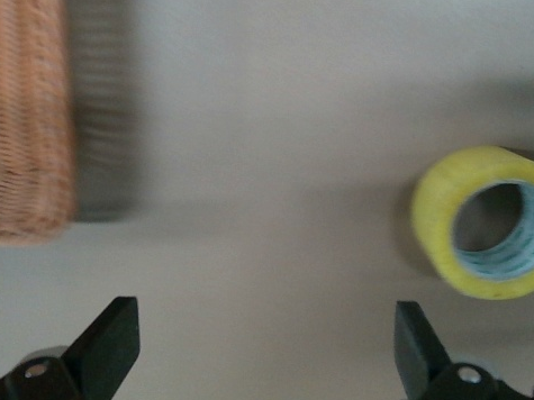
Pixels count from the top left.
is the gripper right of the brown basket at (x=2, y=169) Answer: Yes
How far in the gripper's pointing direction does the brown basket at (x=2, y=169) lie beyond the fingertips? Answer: 0.190 meters
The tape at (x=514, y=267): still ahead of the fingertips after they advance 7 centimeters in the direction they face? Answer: Yes
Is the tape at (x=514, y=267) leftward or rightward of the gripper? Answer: Right
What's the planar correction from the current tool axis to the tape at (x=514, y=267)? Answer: Right 0.177 meters / down 0.035 meters
